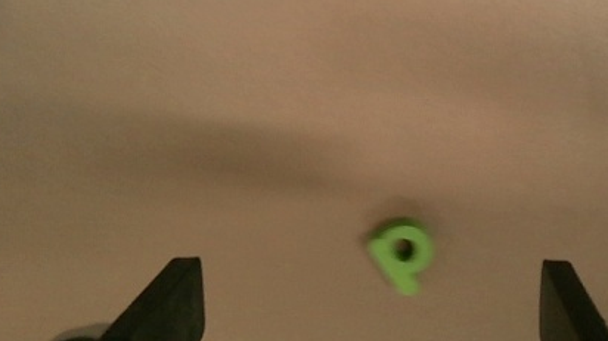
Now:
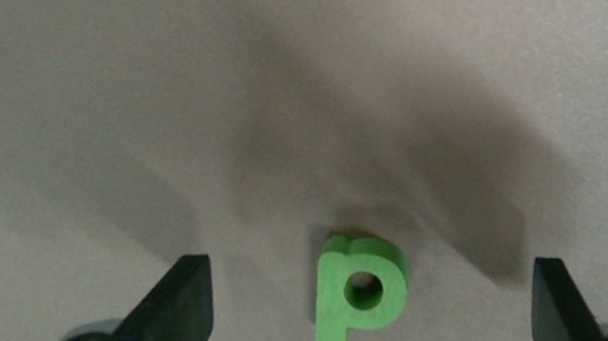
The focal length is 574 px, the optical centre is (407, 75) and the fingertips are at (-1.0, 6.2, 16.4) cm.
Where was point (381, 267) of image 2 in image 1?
[403, 232]
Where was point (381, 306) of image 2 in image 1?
[418, 252]
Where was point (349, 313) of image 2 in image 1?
[402, 266]
